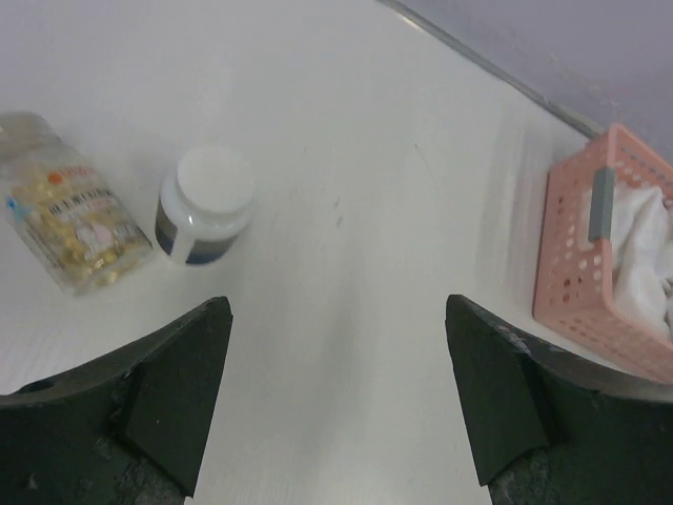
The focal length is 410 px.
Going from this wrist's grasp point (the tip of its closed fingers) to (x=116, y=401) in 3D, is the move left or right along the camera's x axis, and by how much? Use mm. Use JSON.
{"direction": "left", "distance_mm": 39}

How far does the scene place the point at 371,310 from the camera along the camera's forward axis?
31.9 cm

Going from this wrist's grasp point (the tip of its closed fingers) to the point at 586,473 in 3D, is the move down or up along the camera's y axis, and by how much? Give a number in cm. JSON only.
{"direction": "down", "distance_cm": 1.7}

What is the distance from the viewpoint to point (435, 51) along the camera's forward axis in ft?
1.45

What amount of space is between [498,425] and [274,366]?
0.20 metres

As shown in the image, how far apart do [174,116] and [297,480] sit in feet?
0.86

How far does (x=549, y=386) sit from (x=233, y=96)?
30.9cm

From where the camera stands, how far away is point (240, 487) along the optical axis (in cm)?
24.6

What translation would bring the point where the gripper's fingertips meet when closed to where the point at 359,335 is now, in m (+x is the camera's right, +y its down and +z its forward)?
(0.014, 0.043, 0.159)

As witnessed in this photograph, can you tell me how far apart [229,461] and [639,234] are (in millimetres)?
411

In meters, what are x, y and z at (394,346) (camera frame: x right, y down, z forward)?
(0.040, 0.074, 0.319)

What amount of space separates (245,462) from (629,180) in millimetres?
475

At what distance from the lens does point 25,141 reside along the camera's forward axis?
20.8 cm

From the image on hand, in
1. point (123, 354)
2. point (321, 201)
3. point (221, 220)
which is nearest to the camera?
point (123, 354)

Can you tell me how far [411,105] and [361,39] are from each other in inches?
3.17

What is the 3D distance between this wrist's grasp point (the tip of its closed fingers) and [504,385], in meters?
0.07

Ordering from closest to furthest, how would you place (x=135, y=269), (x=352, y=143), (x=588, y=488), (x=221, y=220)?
(x=588, y=488) → (x=221, y=220) → (x=135, y=269) → (x=352, y=143)

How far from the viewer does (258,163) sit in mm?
311

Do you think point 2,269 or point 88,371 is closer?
point 88,371

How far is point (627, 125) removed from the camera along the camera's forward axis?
0.55m

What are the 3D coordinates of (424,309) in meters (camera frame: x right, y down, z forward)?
(0.067, 0.048, 0.341)

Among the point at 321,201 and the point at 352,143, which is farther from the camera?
the point at 352,143

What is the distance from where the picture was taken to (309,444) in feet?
0.89

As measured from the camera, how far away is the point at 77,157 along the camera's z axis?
0.22 metres

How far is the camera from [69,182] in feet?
0.68

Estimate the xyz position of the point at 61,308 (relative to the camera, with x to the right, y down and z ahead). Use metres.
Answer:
(-0.160, 0.032, 0.231)

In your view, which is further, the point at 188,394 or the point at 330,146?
the point at 330,146
